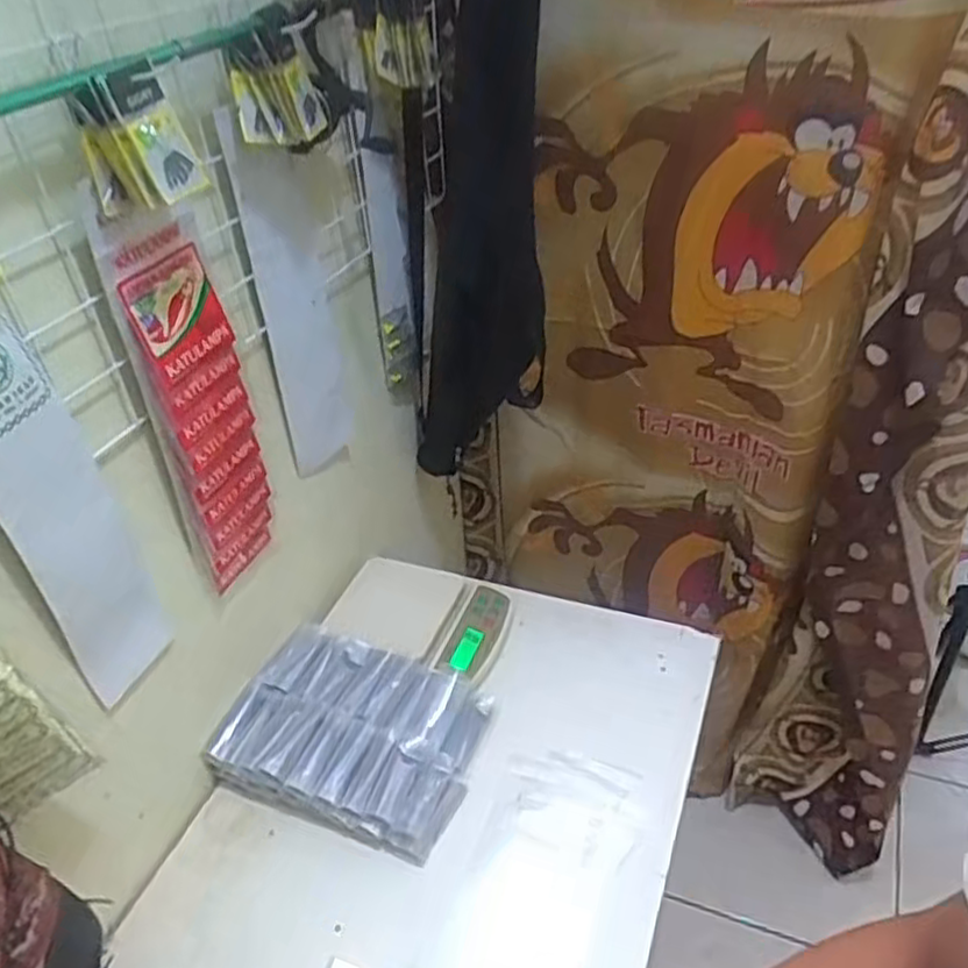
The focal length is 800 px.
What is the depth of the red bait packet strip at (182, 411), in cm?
75.5
